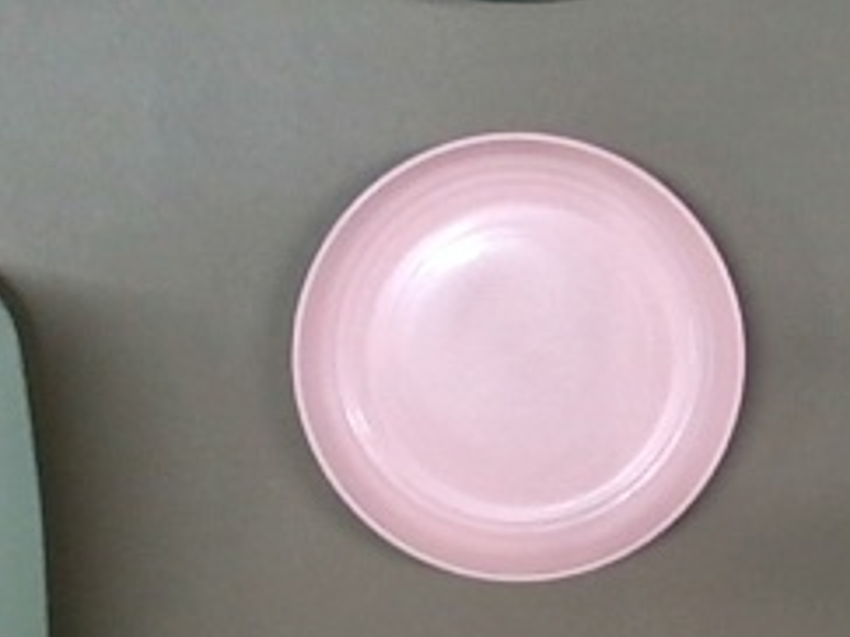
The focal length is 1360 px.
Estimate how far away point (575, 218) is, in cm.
60.3
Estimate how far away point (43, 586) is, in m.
0.615
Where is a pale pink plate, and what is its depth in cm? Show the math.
Pixel: (522, 355)
Edges: (292, 358), (746, 358)
Apparent span = 746 - 292 = 454 px
Actual span ≈ 20.2 cm
Depth = focal length * actual span / apparent span = 1360 * 20.2 / 454 = 60.5 cm
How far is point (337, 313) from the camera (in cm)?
60.7
